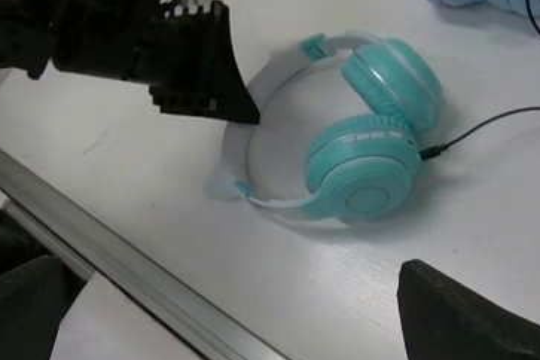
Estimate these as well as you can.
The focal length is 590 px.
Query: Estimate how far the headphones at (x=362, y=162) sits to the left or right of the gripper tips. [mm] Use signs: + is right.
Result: 83
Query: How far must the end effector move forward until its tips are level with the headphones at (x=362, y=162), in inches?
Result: 8.1
